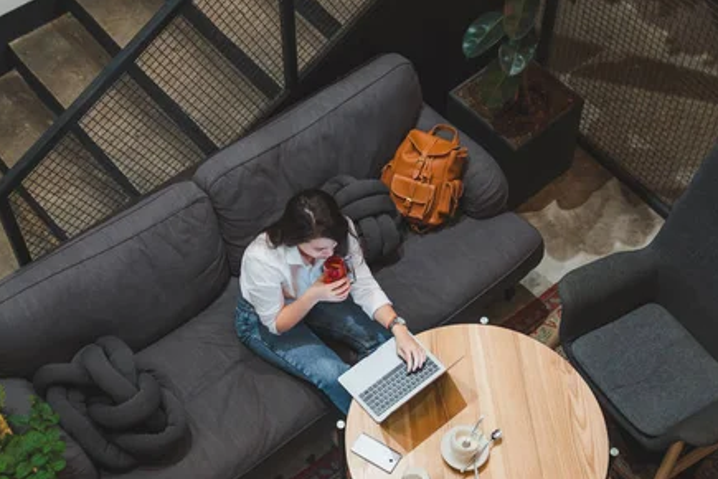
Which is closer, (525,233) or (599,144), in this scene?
(525,233)

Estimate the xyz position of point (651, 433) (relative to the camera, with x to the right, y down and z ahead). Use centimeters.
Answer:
(101, 67, 374)

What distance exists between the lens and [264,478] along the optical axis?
417 centimetres

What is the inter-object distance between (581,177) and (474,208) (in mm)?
949

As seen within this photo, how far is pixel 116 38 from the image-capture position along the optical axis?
4945 millimetres

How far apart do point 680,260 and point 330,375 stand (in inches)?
53.3

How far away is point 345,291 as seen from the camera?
3.76m

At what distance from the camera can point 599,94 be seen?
5.28 metres

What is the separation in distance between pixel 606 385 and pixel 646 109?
1.84 metres

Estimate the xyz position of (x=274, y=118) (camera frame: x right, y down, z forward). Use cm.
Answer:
(-33, -48, 429)

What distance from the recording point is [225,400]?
3.93 m

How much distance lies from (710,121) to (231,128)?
2.28 m

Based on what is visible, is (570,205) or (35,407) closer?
(35,407)

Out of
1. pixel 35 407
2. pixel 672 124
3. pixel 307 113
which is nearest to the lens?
pixel 35 407

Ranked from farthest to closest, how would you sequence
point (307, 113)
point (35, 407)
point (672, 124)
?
point (672, 124) > point (307, 113) > point (35, 407)

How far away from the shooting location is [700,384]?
3865 millimetres

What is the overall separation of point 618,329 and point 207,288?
156 centimetres

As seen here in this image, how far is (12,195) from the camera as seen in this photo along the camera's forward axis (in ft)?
13.1

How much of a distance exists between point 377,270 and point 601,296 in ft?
2.92

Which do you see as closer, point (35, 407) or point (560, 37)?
point (35, 407)

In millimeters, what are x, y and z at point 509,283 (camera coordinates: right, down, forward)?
(604, 176, 4343)

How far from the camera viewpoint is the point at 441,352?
12.3 feet

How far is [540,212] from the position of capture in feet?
16.4
